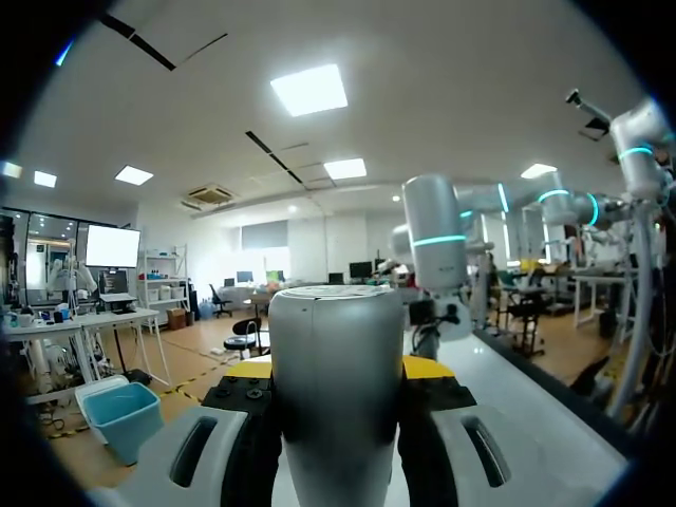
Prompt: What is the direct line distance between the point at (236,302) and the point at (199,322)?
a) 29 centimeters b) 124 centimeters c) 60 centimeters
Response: b) 124 centimeters

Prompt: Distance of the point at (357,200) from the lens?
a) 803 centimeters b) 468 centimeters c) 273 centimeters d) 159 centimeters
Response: b) 468 centimeters

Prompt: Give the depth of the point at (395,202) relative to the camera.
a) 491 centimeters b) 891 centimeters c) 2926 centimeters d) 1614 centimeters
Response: a) 491 centimeters

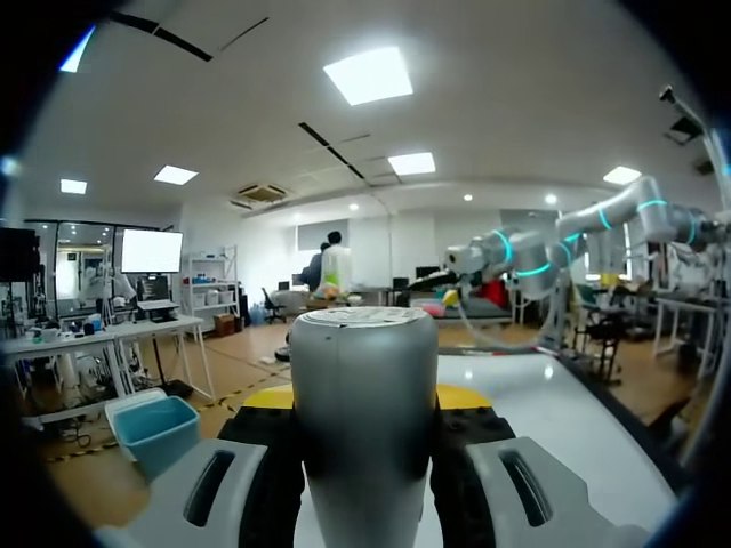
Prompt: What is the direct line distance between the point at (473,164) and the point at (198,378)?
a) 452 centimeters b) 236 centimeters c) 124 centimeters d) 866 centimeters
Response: a) 452 centimeters

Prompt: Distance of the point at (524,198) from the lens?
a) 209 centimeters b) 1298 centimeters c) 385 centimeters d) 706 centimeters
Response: c) 385 centimeters

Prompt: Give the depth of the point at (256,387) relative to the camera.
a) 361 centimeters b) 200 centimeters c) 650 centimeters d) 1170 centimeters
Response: b) 200 centimeters

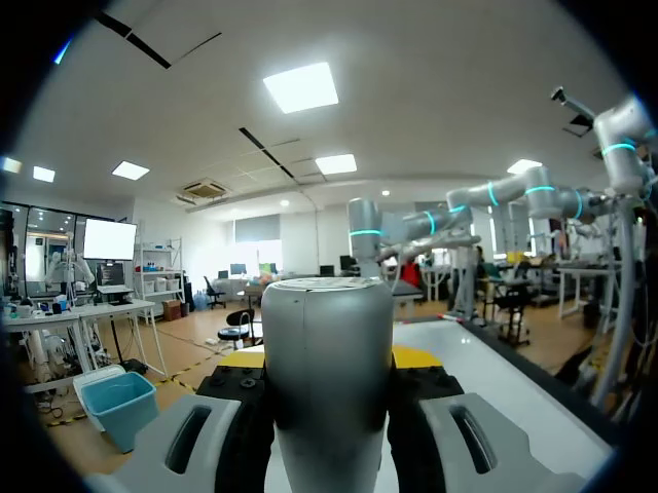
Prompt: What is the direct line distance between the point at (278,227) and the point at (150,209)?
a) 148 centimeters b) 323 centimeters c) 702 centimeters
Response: b) 323 centimeters

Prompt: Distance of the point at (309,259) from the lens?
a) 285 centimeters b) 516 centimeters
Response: b) 516 centimeters

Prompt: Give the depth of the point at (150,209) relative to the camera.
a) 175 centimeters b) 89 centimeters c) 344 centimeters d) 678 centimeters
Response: c) 344 centimeters

